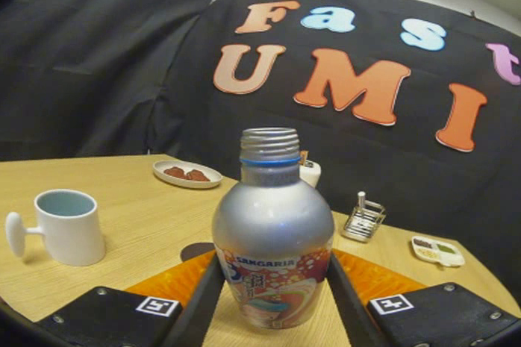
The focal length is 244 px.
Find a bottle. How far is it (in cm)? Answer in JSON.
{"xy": [272, 240], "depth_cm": 10.2}
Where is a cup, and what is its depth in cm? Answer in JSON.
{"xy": [69, 225], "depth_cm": 19.5}
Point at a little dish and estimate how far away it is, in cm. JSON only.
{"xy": [437, 251], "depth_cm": 51.8}
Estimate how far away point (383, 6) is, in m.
0.729
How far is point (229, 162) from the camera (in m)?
1.063
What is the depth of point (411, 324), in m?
0.056
